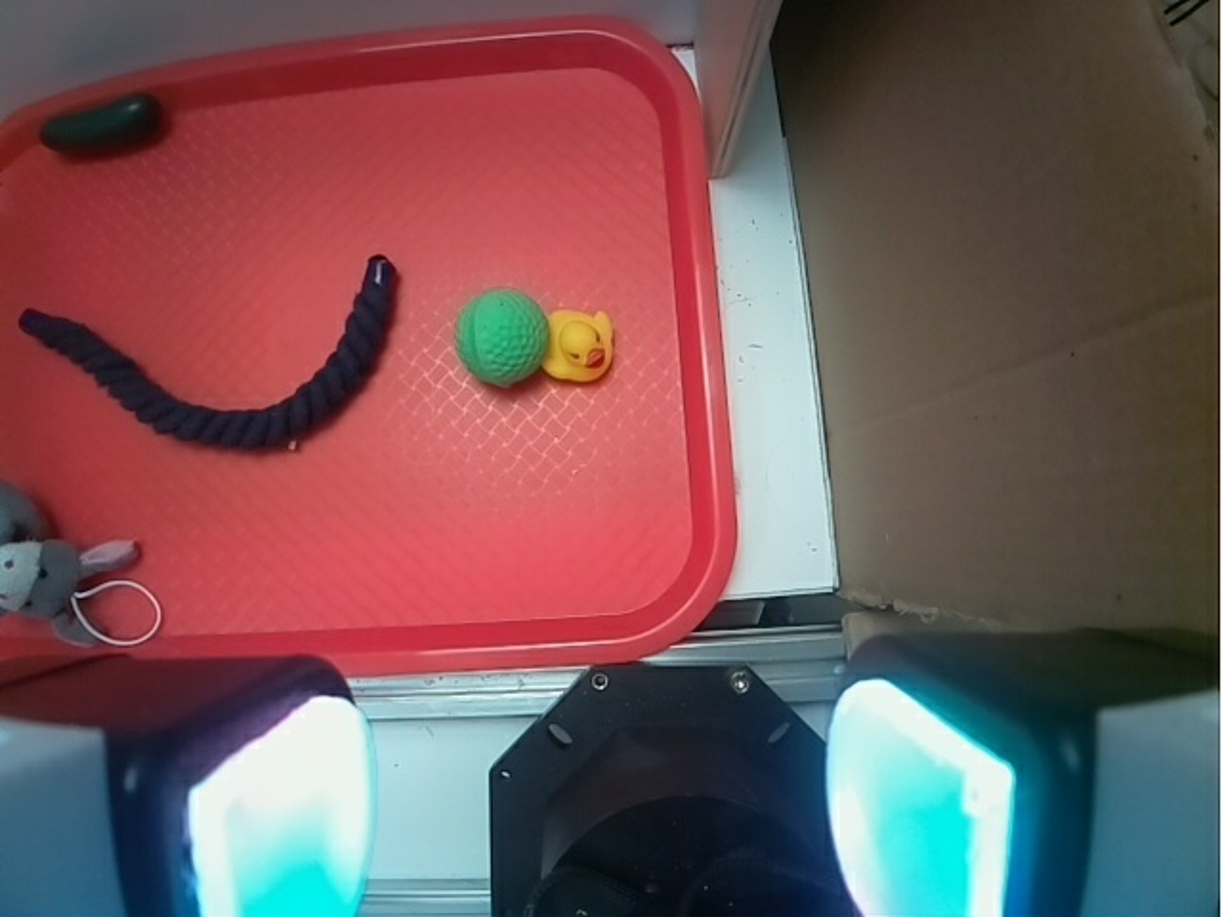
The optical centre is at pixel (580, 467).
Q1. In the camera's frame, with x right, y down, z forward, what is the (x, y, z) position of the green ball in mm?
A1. -32, -60, 261

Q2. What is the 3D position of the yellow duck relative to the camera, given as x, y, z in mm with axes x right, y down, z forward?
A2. 0, -55, 269

